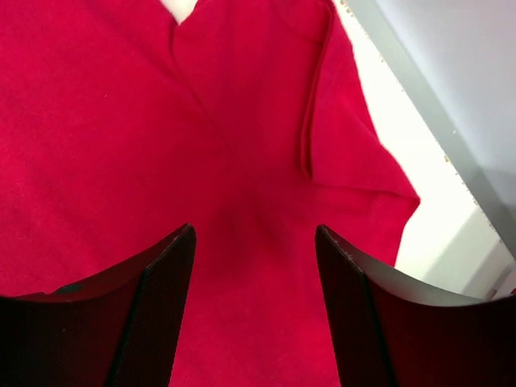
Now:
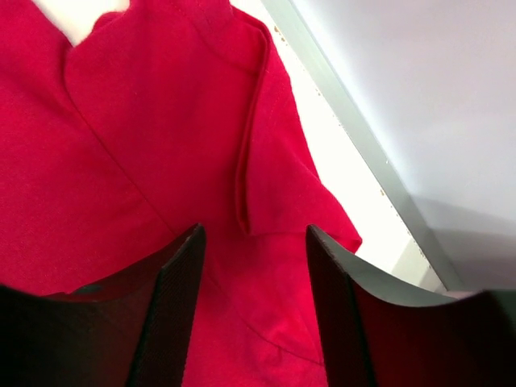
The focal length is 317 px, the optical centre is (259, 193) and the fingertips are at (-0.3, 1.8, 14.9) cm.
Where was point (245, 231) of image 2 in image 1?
[309, 179]
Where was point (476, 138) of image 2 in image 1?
out of view
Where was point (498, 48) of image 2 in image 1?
out of view
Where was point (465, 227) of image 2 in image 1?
out of view
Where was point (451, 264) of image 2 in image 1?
out of view
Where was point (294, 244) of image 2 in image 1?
[354, 198]
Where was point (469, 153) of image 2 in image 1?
out of view
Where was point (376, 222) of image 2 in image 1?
[437, 186]
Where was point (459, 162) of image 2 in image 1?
out of view
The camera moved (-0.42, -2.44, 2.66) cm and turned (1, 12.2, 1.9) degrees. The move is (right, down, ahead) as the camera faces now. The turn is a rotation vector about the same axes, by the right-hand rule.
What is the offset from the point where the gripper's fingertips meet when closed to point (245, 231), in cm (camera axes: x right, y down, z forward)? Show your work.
Same point in image 1: (309, 179)
Lens distortion: small
Without the rotation = (309, 179) rotated by (-1, -12.2, -1.9) degrees = (241, 184)
Disparity in y = 184 - 231 = -47 px
Pixels from centre = 184 - 193 = -9 px
Depth = (focal length * move down - pixels from centre * move ahead) / disparity = (317 * (-2.44) - (-9) * 2.66) / (-47) = (-773.48 - (-23.94)) / (-47) = -749.54 / (-47) = 15.9 cm
Right of the camera = (x - centre x) * depth / focal length = (245 - 259) * 15.9 / 317 = -0.7 cm
Down from the camera = (y - centre y) * depth / focal length = (231 - 193) * 15.9 / 317 = 1.9 cm
From the fingertips = (right, down, depth) - fingertips = (-0.7, 1.9, 15.9) - (-0.3, 1.8, 14.9) = (-0.4, 0.1, 1.0) cm
Would closing now pinch that exact spot? maybe
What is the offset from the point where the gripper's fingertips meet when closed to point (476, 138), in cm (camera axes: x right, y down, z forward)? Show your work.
Same point in image 1: out of view, so can't triangulate
Estimated depth: about 18.6 cm
Right of the camera: about 12.9 cm
Down from the camera: about -3.3 cm
From the fingertips = (right, down, depth) - fingertips = (12.9, -3.3, 18.6) - (-0.3, 1.8, 14.9) = (13.2, -5.1, 3.7) cm
Would closing now pinch that exact spot? no
